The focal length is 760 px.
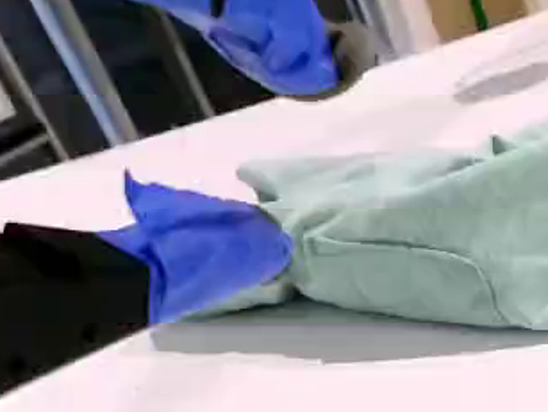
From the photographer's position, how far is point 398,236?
17.7cm

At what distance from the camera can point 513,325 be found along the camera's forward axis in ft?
0.54

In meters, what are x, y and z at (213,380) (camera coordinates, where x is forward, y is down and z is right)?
(0.210, 0.053, -0.016)

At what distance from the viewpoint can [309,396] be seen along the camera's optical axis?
0.18 meters

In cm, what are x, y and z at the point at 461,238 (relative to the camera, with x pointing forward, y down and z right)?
(16.7, 0.8, 4.2)

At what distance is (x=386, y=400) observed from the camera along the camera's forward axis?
16.3 cm

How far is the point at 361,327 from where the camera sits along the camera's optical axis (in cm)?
20.2

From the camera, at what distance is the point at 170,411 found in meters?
0.20

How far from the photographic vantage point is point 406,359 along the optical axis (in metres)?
0.18

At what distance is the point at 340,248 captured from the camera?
0.19 m

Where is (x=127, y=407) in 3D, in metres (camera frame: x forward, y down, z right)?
(0.219, 0.063, -0.041)

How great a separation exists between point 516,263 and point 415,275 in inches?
1.05

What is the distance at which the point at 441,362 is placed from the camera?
0.551 ft
